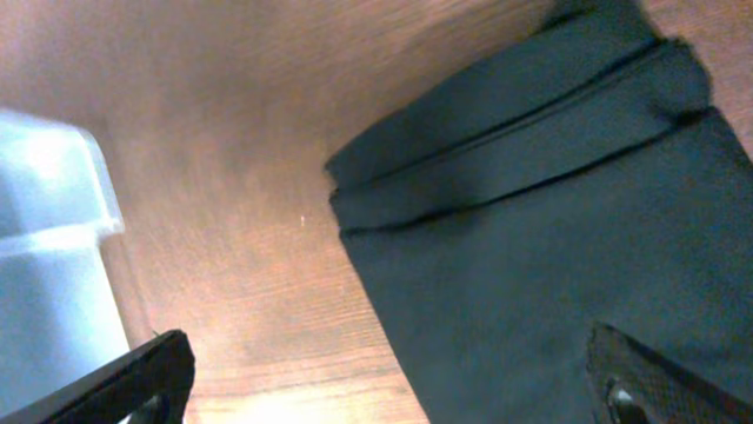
Input: Current distance from fingertips to the dark garment near <615, 246> (centimeters)? No need to be exact.
Output: about 13 cm
